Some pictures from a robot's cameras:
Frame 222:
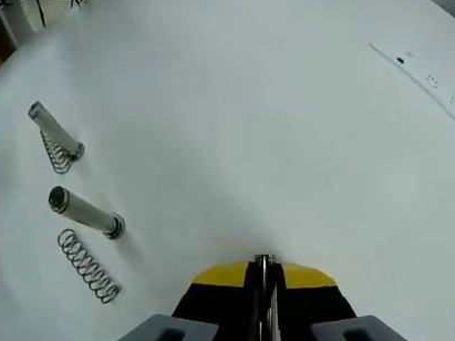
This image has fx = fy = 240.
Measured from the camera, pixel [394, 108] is 0.170 m away.
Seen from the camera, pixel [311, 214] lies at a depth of 0.136 m.
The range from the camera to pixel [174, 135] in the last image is 0.162 m.
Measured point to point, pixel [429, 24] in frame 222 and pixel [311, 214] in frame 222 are 0.502 m apart.
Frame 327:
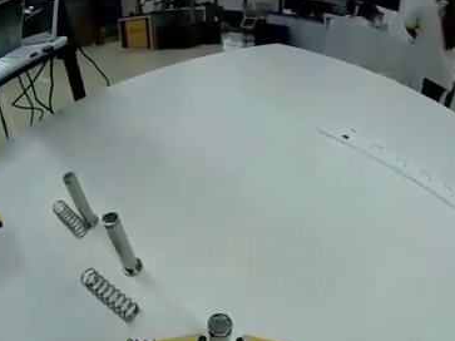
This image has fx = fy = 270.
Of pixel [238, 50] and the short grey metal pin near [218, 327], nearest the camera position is the short grey metal pin near [218, 327].
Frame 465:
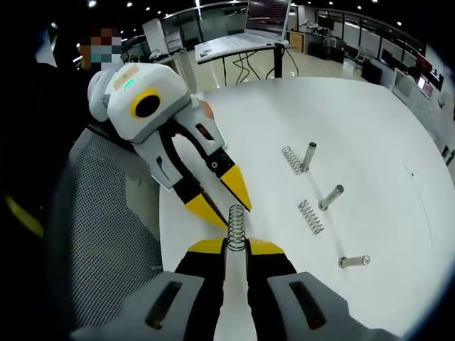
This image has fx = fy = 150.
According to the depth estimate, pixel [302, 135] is 0.273 m from the camera.
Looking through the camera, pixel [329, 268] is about 0.142 m away.
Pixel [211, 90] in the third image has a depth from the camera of 0.433 m.
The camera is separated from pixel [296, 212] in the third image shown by 0.197 m.
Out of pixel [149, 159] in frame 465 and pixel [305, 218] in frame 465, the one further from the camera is pixel [305, 218] in frame 465.
